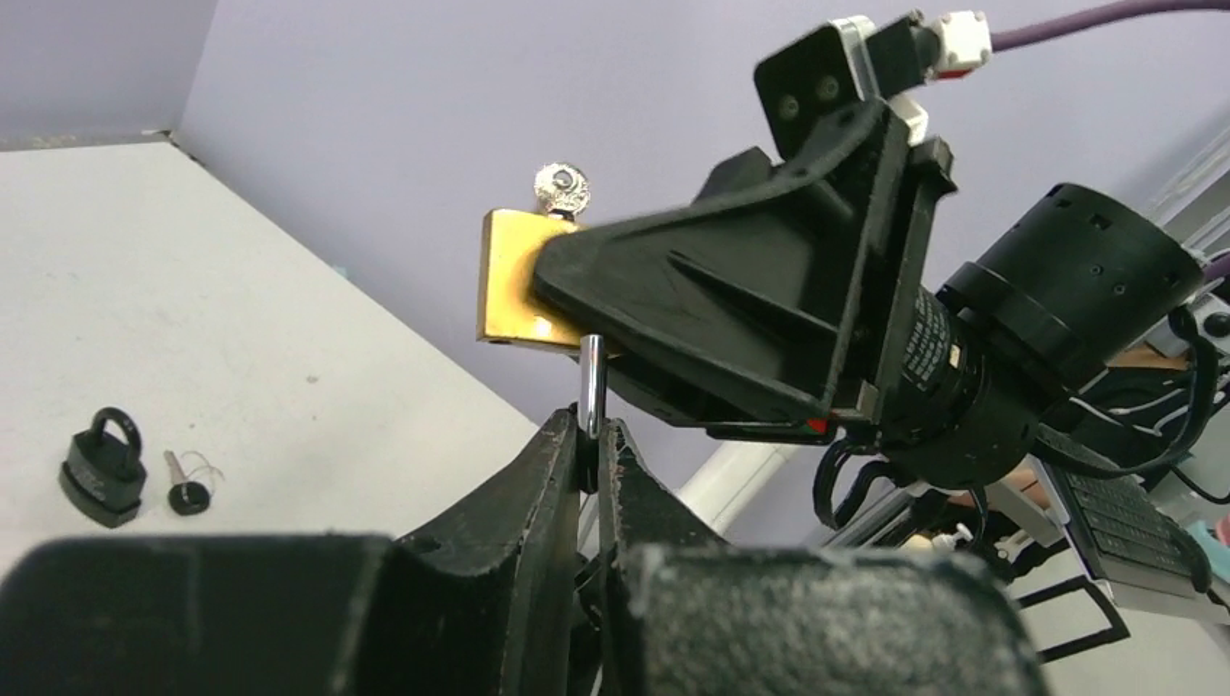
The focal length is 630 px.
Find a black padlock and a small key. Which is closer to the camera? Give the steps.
Black padlock: pixel (100, 470), depth ≈ 41.5 cm
Small key: pixel (190, 493), depth ≈ 47.7 cm
Depths: 41.5 < 47.7
Closer to the camera: black padlock
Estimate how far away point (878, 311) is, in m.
0.177
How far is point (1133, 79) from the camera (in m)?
0.625
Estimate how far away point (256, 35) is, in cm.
76.8
